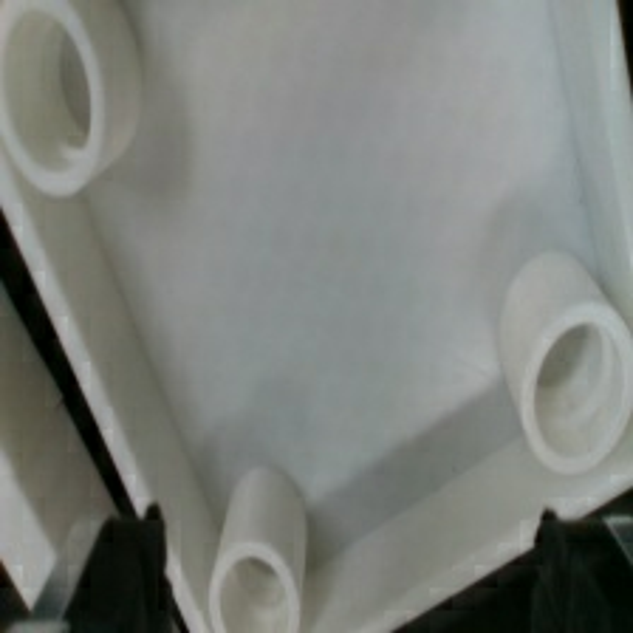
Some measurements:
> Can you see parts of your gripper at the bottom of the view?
Yes, at both sides.
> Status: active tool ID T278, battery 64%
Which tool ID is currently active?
T278
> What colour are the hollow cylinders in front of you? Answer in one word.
White
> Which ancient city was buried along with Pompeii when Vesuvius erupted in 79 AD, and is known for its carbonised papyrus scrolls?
Herculaneum
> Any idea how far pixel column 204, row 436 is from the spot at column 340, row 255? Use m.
0.070 m
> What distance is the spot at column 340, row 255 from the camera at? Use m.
0.162 m
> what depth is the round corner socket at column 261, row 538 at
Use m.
0.169 m
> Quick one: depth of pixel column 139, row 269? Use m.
0.167 m
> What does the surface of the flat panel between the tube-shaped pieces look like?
It looks plain and smooth, with only soft shadows on it.
